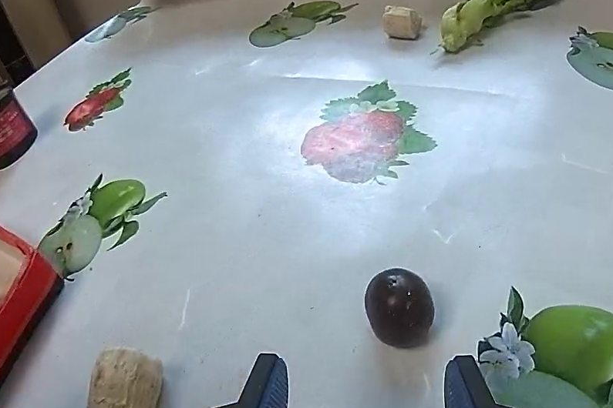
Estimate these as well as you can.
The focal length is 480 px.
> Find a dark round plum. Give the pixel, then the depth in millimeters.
[400, 306], 163mm
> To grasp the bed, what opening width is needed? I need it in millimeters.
can't see any bed
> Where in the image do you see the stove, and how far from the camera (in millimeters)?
not in view
